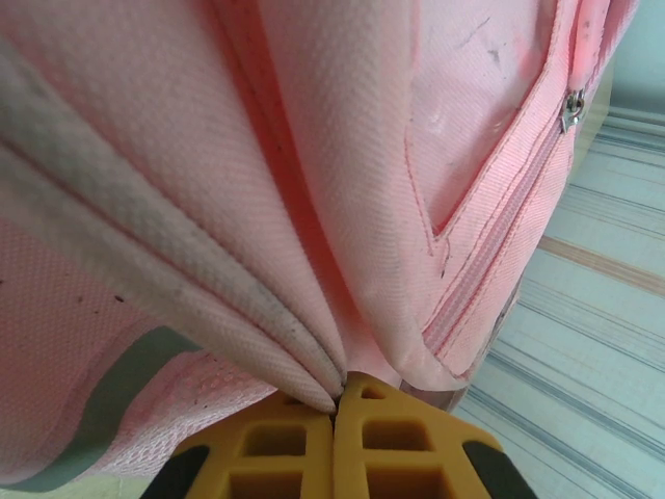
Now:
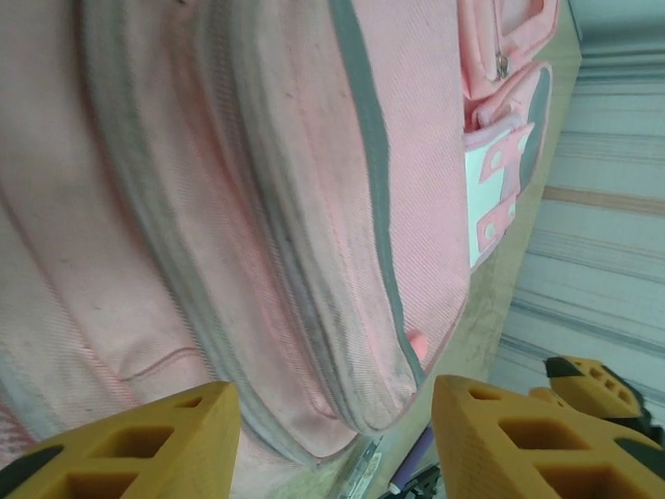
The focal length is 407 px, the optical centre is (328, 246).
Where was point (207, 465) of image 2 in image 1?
on the gripper
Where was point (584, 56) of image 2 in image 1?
[610, 114]
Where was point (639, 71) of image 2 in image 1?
[657, 142]
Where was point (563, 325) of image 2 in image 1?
[527, 383]
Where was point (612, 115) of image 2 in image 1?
[621, 179]
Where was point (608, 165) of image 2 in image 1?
[607, 228]
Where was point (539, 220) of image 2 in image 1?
[526, 268]
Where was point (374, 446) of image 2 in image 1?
hidden
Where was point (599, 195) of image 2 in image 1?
[592, 256]
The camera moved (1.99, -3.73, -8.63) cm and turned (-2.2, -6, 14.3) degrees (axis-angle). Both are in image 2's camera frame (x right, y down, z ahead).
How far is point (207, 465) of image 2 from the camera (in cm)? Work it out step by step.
Same point in image 1: it moves with the camera, so can't triangulate
Depth ~ 7.4 cm
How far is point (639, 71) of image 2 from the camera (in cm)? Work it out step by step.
Same point in image 1: (657, 142)
Lens distortion: small
Corrected for the turn = (657, 142) rotated by (2.2, 6, -14.3) degrees = (696, 22)
Shift in x = 696 - 639 = 57 px
Pixels from centre = 696 - 328 = 368 px
Depth = (focal length * move right - pixels from centre * move ahead) / shift = (407 * 1.99 - 368 * (-8.63)) / 57 = (809.93 - (-3175.84)) / 57 = 3985.77 / 57 = 69.9 cm
